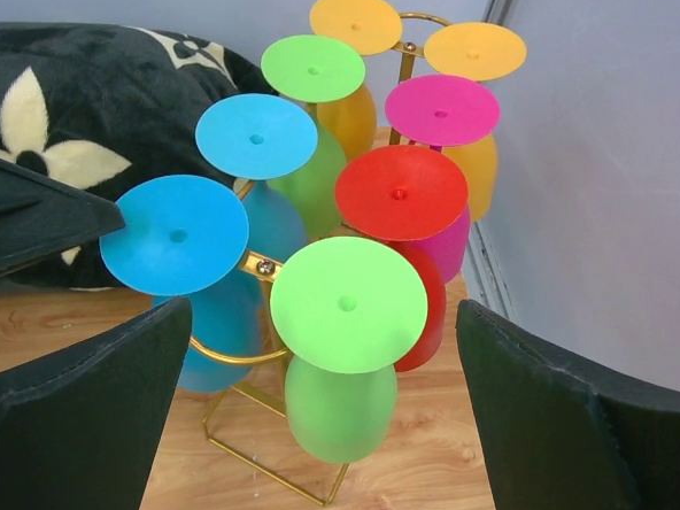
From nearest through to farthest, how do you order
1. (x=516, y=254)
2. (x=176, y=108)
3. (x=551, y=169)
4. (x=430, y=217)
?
(x=430, y=217)
(x=176, y=108)
(x=551, y=169)
(x=516, y=254)

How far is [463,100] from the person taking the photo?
0.300 meters

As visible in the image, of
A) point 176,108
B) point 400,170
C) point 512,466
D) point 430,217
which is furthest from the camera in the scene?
point 176,108

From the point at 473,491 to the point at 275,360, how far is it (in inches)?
15.34

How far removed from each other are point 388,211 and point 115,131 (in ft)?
1.050

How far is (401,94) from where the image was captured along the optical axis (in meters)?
0.306

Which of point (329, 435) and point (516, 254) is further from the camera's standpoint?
point (516, 254)

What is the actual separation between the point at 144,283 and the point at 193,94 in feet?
1.133

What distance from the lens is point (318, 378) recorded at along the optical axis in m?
0.266

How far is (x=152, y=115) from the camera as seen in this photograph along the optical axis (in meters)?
0.447

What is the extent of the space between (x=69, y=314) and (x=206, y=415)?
0.737 feet

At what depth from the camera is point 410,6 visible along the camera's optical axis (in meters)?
0.625

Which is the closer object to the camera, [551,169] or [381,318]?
[381,318]

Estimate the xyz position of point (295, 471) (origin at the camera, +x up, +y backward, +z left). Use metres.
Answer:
(-0.234, -0.482, 0.048)

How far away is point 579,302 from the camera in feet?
1.667

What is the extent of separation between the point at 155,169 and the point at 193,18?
29.3cm

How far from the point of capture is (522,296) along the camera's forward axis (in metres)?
0.635

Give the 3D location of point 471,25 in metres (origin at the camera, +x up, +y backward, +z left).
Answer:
(0.182, -0.351, -0.105)

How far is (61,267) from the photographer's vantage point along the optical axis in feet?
1.461

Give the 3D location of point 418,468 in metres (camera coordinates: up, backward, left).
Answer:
(-0.236, -0.494, -0.087)

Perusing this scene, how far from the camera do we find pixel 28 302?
0.563m
